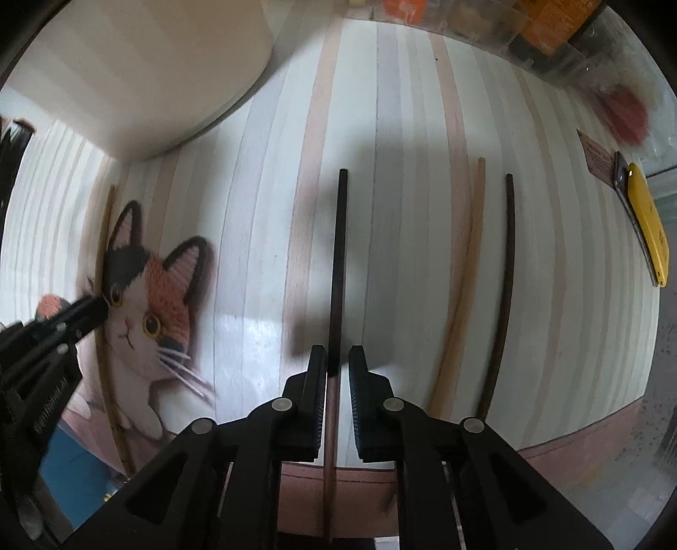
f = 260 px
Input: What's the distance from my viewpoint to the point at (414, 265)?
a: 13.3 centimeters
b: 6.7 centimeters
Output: a
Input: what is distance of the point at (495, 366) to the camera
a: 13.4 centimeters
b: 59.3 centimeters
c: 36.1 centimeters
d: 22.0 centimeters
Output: a
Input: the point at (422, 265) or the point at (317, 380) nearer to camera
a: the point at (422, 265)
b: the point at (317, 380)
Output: b
